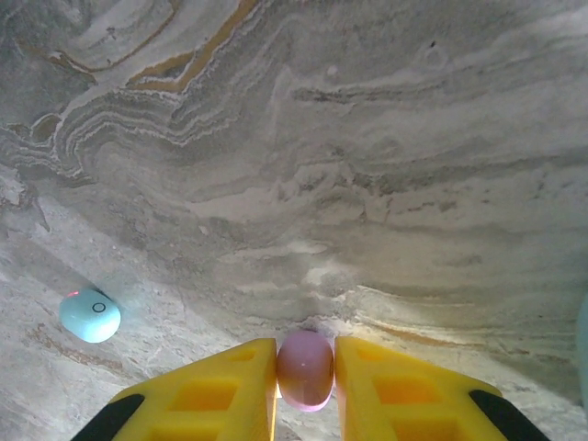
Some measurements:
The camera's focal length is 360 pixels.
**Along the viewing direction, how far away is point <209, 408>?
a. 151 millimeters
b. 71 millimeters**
b

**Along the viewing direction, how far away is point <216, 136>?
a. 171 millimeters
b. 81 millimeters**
b

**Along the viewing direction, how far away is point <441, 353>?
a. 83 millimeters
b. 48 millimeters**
a

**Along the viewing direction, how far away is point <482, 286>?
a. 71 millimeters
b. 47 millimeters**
a

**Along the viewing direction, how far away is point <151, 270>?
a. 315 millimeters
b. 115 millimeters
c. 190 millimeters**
b

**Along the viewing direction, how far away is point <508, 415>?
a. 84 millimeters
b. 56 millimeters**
b

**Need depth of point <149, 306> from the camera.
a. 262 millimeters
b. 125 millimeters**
b

